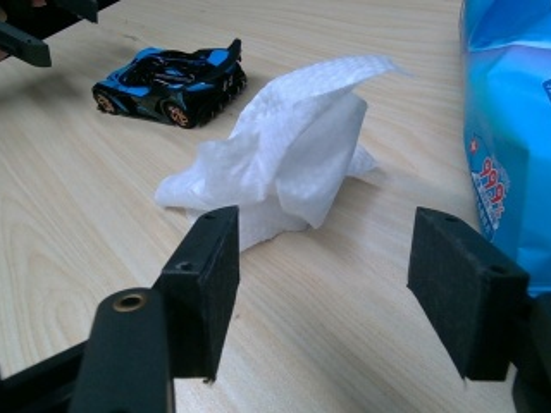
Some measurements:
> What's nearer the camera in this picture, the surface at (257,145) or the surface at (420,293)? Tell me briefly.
The surface at (420,293) is closer to the camera.
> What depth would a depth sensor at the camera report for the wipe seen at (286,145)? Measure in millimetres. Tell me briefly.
That's 136 millimetres.
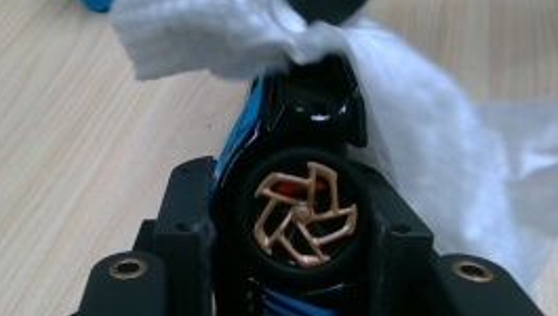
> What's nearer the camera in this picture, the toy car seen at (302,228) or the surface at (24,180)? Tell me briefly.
The toy car seen at (302,228) is closer to the camera.
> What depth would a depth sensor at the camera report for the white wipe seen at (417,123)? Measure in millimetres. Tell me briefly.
That's 90 millimetres.
